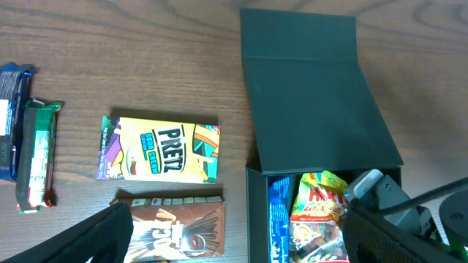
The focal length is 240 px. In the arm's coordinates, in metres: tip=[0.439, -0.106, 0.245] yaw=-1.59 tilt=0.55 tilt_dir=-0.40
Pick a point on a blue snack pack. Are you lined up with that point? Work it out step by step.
Blue snack pack: at (278, 187)
Going straight down, the gripper lands at: (196, 165)
Error right in the image ≈ 0.109 m
Error up in the image ≈ -0.028 m
Image right, in the arm's axes = (cos(yaw), sin(yaw)) = (cos(-1.59), sin(-1.59)) = (-0.019, -1.000)
Image up, in the arm's axes = (-sin(yaw), cos(yaw)) = (1.000, -0.019)
Move = error right · image right + error up · image up = 0.109 · (-0.019, -1.000) + (-0.028) · (1.000, -0.019) = (-0.030, -0.108) m
Goal = tip + move = (0.439, -0.106) + (-0.030, -0.108) = (0.409, -0.214) m
Length of the move = √((-0.030)² + (-0.108)²) = 0.112 m
Lined up (within 0.02 m)? 0.112 ≥ 0.02, so no
